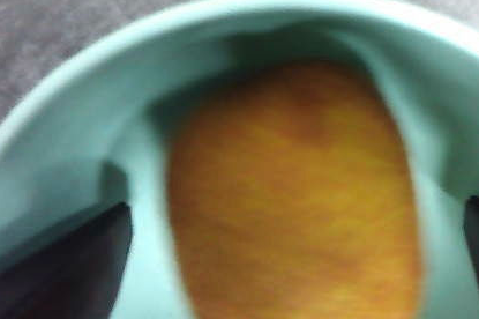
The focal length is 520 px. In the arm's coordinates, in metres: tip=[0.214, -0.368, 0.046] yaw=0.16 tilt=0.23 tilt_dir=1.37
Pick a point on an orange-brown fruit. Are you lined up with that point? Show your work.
Orange-brown fruit: pixel (293, 206)
Going straight down, the gripper lands at: (304, 214)
Gap right in the picture ≈ -0.003 m
Gap up in the picture ≈ 0.011 m
Picture right, in the arm's axes = (cos(yaw), sin(yaw)) = (cos(0.16), sin(0.16)) = (0.987, 0.159)
Picture up, in the arm's axes = (-sin(yaw), cos(yaw)) = (-0.159, 0.987)
Move = gap right × picture right + gap up × picture up = -0.003 × (0.987, 0.159) + 0.011 × (-0.159, 0.987) = (-0.005, 0.010) m
New position = tip + move = (0.214, -0.368) + (-0.005, 0.010) = (0.209, -0.358) m
Distance to move = √((-0.005)² + 0.010²) = 0.011 m
Lined up (within 0.02 m)? 0.011 < 0.02, so yes
